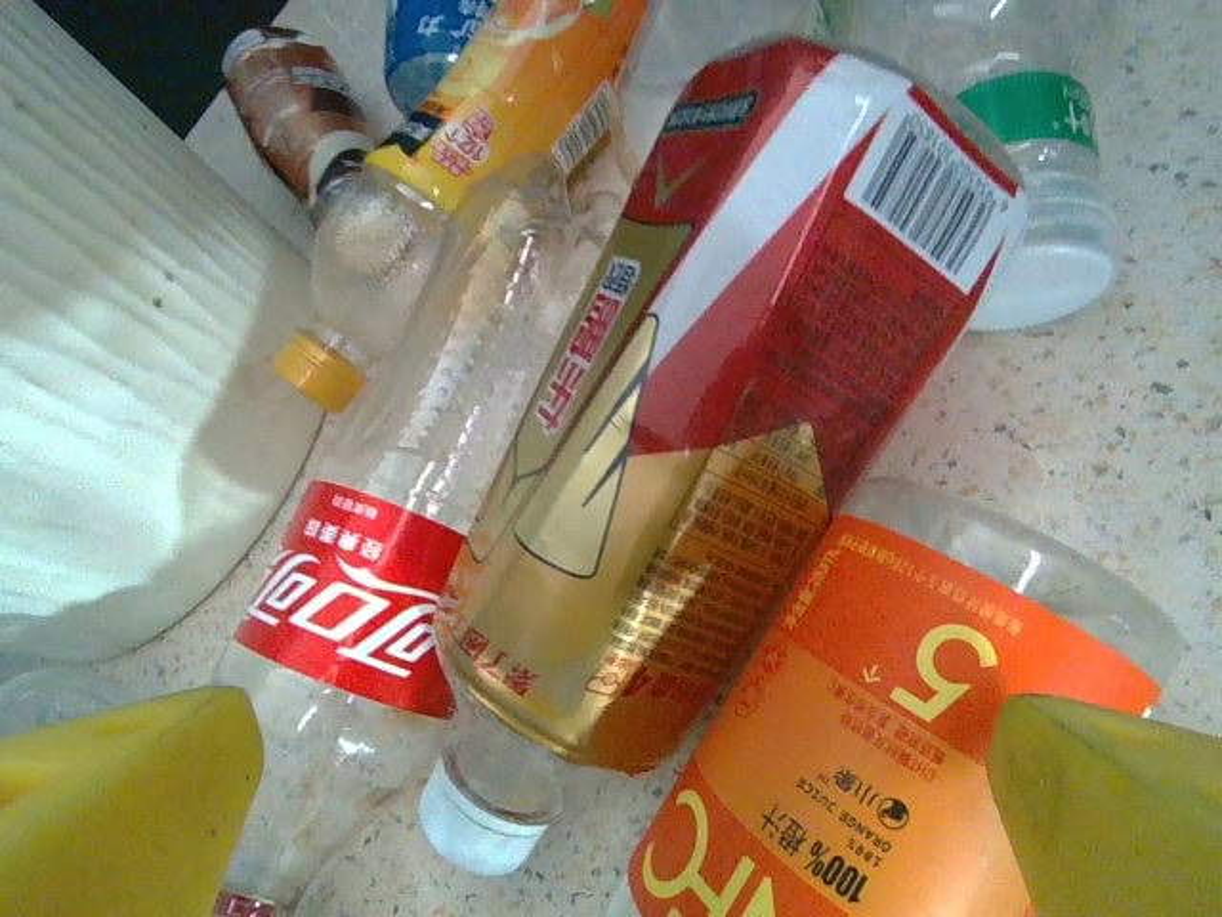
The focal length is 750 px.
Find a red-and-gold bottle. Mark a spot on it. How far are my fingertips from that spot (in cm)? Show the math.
Where the fingertips would meet: at (620, 730), depth ~ 9.3 cm
Red-and-gold bottle: at (707, 402), depth ~ 12.8 cm
Forward = object depth - fingertip depth = 12.8 - 9.3 = 3.5 cm
Right of the fingertips ~ 1.5 cm
Down from the fingertips ~ -4.4 cm
Straight-line distance = sqrt(forward**2 + right**2 + down**2) = sqrt(3.5**2 + 1.5**2 + (-4.4)**2) = 5.8 cm
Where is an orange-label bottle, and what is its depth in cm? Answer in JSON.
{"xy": [898, 746], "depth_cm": 10.6}
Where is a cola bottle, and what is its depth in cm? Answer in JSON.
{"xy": [382, 574], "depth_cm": 18.2}
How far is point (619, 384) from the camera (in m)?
0.135
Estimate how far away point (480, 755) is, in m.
0.169
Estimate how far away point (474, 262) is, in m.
0.225
